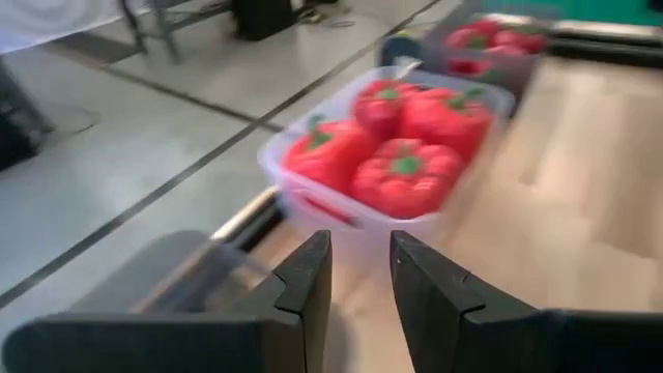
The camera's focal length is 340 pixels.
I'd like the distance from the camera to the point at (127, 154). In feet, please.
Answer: 6.6 ft
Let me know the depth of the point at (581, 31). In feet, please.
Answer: 1.8 ft
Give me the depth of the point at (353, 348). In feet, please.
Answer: 0.7 ft
